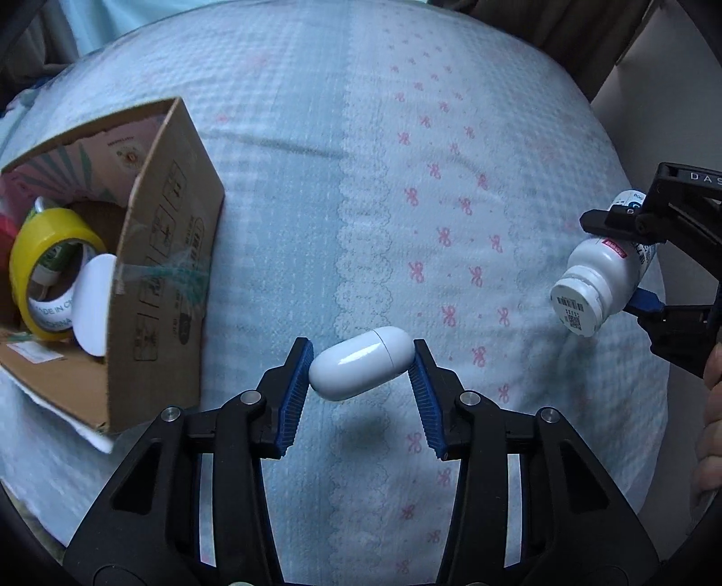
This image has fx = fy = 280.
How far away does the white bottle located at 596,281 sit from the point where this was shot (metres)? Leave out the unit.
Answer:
0.107
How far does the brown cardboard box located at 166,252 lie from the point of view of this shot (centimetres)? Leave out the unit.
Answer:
11.4
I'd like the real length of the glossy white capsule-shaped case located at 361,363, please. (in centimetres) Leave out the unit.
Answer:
4.1
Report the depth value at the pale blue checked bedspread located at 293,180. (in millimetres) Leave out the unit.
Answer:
199
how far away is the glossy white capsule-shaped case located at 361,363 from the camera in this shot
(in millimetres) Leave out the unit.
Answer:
94
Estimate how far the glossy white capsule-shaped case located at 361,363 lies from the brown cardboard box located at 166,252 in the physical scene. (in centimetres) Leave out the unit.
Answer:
10.8
